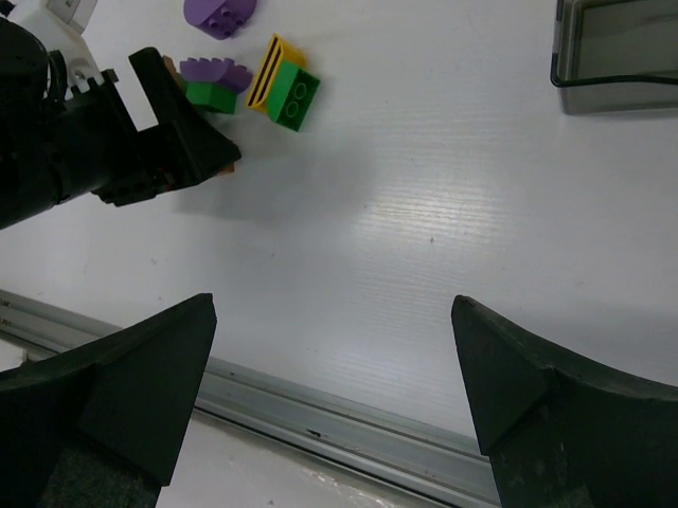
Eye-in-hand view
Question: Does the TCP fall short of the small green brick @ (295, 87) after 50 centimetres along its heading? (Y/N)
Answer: N

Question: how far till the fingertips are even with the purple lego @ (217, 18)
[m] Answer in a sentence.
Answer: In the gripper's forward direction, the gap from the tips to the purple lego @ (217, 18) measures 0.316 metres.

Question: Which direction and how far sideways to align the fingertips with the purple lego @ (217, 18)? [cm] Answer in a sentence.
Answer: I need to move sideways to line up with the purple lego @ (217, 18), and the move is 11.4 centimetres to the left.

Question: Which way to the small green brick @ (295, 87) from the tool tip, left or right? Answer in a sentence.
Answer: The small green brick @ (295, 87) is positioned to the gripper's left.

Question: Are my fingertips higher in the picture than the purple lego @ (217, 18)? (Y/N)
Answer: N.

